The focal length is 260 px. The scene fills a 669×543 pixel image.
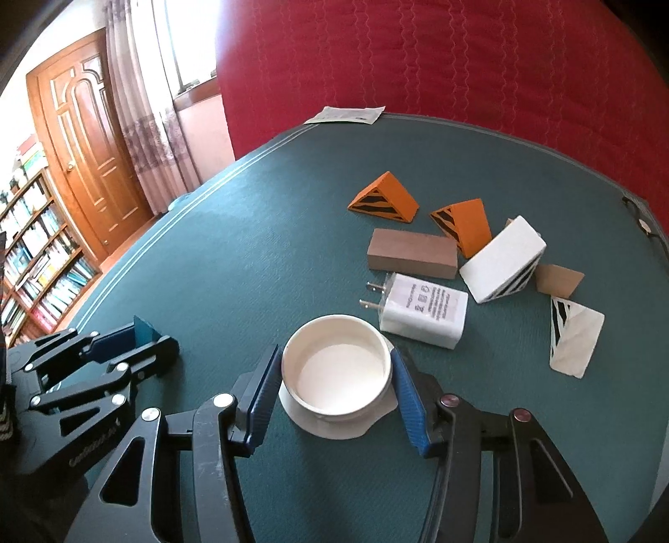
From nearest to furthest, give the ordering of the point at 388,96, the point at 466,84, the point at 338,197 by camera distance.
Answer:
1. the point at 338,197
2. the point at 466,84
3. the point at 388,96

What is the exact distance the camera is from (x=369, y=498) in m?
0.09

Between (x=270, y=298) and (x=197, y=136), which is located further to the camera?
(x=197, y=136)

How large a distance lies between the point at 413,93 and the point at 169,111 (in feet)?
5.35

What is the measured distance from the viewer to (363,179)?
0.26 meters

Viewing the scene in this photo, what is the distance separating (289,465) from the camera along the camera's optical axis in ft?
0.33

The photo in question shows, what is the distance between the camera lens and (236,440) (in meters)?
0.06

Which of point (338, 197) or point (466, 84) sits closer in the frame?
point (338, 197)

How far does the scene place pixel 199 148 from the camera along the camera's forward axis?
1.38 m

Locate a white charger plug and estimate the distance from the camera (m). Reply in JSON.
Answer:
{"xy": [423, 310], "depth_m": 0.126}

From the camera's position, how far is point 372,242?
0.572 ft

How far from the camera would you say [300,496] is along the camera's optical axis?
9.0 cm

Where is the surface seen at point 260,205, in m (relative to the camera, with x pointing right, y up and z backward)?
(-0.078, 0.083, -0.255)

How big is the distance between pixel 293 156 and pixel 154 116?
5.398 feet

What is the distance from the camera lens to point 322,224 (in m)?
0.22

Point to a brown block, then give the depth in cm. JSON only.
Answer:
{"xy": [412, 253], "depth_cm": 16.3}

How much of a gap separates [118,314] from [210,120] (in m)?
1.50

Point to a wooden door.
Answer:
[91, 138]

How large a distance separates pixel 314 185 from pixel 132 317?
8.88 inches

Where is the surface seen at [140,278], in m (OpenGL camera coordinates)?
(-0.199, 0.006, -0.210)

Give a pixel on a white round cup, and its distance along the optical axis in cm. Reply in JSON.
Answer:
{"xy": [336, 368], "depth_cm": 11.7}
